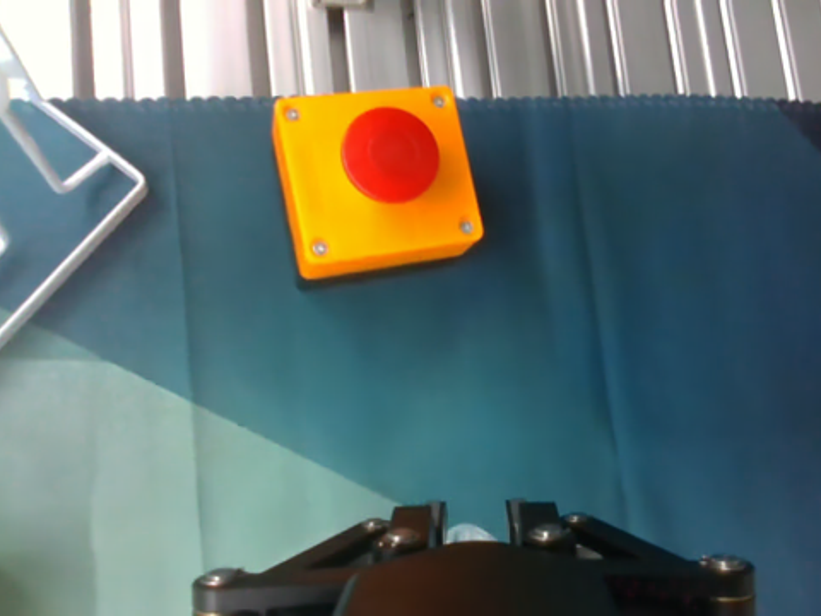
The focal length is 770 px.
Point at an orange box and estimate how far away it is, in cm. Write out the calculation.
Pixel: (383, 213)
Endpoints: (284, 191), (468, 161)
Size in the image = √((468 − 284)² + (191 − 161)²) = 186 px
True size ≈ 8.0 cm
Depth = focal length × true size ÷ size in the image = 770 × 8.0 ÷ 186 = 33.1 cm
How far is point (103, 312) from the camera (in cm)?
34.6
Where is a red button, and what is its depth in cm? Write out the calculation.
Pixel: (390, 146)
Endpoints: (342, 155), (438, 155)
Size in the image = 438 − 342 = 96 px
True size ≈ 3.8 cm
Depth = focal length × true size ÷ size in the image = 770 × 3.8 ÷ 96 = 30.5 cm
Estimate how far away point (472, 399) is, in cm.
39.0
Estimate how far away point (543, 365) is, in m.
0.404
